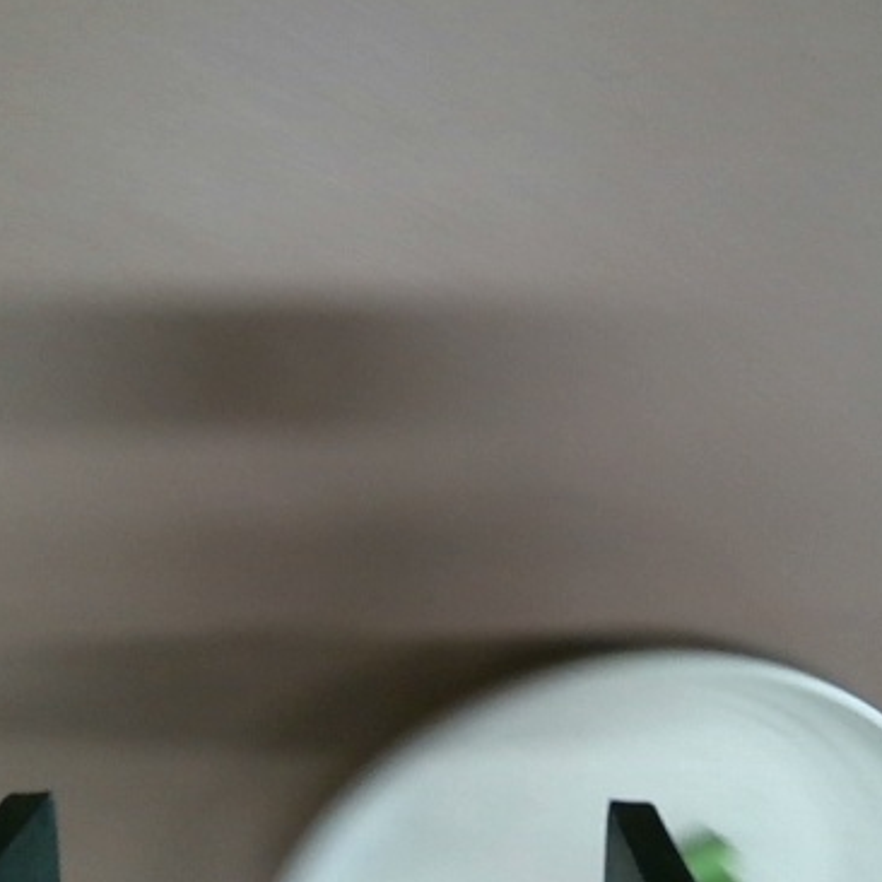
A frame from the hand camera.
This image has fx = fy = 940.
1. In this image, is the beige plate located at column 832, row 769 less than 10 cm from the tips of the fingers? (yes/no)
No.
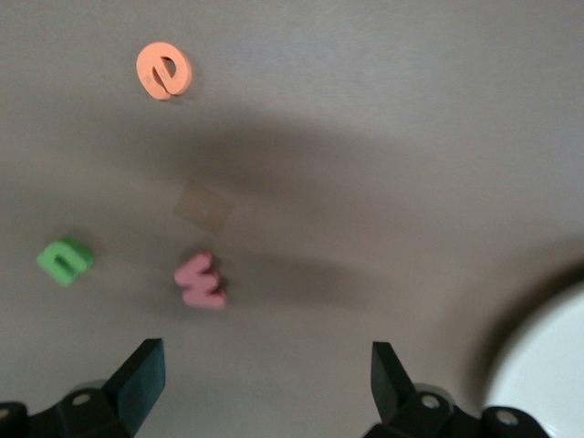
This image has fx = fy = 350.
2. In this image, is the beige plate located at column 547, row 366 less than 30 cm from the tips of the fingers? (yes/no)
Yes.
